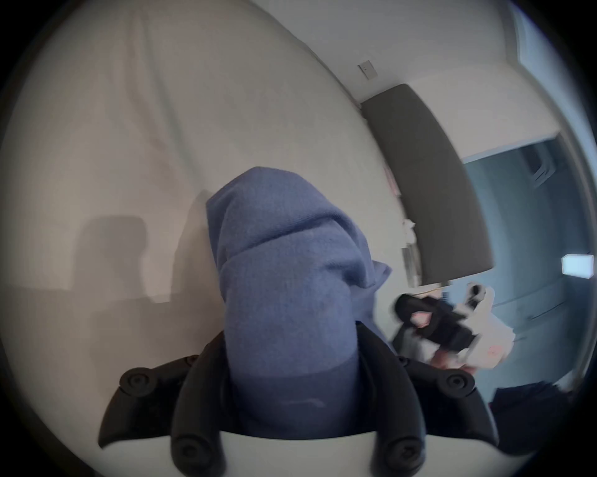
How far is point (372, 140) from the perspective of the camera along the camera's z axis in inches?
33.42

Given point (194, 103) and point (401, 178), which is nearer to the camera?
point (194, 103)

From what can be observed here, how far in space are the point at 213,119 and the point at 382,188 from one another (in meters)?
0.569

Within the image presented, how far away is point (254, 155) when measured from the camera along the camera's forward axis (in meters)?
0.157

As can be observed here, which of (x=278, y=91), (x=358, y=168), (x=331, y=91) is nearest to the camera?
(x=278, y=91)

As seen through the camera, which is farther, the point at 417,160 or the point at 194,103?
the point at 417,160

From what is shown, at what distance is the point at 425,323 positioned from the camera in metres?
0.193

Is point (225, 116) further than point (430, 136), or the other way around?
point (430, 136)

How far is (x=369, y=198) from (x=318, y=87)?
15.52 inches

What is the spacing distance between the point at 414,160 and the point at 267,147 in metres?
1.140

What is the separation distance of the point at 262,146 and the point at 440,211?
107.2 centimetres

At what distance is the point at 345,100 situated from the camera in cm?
70.5

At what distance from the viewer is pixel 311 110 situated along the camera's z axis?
0.973 feet

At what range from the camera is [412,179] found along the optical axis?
921 mm

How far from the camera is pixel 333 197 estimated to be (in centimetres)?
25.0

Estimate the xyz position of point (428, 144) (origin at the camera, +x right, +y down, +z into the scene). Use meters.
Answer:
(0.831, -0.611, 0.825)

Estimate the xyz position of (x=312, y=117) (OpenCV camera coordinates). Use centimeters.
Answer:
(2.6, -23.4, 28.8)

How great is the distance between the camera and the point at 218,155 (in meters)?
0.127

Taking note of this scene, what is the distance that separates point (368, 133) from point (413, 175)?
396 mm

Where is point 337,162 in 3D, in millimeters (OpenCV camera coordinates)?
(72, -142, 304)

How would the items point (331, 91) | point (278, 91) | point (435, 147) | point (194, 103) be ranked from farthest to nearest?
1. point (435, 147)
2. point (331, 91)
3. point (278, 91)
4. point (194, 103)

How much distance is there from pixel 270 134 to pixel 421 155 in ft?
3.736

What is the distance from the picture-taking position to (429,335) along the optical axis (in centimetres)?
18.1
